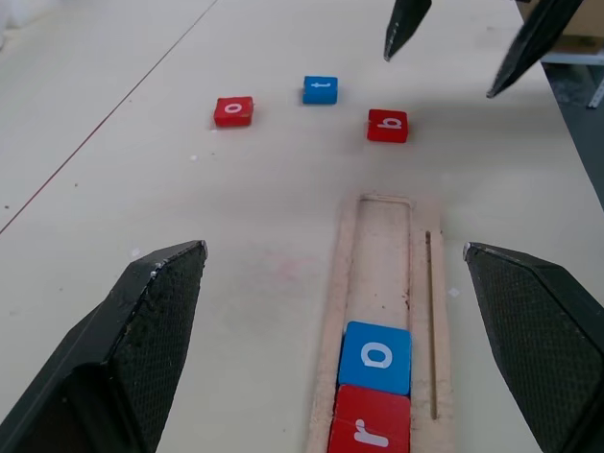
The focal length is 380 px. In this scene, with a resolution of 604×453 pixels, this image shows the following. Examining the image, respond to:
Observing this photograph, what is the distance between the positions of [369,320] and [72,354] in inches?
5.88

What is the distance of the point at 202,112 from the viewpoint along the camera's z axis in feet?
1.04

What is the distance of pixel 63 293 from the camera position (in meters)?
0.20

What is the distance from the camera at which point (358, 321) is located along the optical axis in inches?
7.37

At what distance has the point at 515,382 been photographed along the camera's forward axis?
80 mm

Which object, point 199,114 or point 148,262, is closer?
point 148,262

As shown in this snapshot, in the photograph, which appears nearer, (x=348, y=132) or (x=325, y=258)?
(x=325, y=258)

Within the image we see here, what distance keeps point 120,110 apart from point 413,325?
293 mm

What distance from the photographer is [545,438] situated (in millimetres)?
69

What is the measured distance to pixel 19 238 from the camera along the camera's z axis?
23.1 cm

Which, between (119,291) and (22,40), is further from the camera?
(22,40)

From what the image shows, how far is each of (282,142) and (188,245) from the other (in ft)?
0.68

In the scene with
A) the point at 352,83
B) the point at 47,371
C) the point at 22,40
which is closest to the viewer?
the point at 47,371

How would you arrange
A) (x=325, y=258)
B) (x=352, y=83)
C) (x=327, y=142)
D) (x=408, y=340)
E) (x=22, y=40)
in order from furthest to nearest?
(x=22, y=40), (x=352, y=83), (x=327, y=142), (x=325, y=258), (x=408, y=340)

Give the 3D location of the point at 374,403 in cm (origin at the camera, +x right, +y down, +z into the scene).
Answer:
(3.0, 7.5, 15.8)

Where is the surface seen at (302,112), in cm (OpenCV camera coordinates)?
(0.1, -9.4, 31.3)

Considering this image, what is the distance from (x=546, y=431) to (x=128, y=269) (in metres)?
0.09

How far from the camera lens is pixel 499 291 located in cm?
8.5

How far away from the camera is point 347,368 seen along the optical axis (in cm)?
16.8

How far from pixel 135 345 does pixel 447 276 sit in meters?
0.18

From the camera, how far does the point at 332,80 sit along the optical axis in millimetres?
322

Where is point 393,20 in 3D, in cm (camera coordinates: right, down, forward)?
(6.1, -13.7, 25.0)

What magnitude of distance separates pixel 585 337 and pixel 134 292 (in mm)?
77
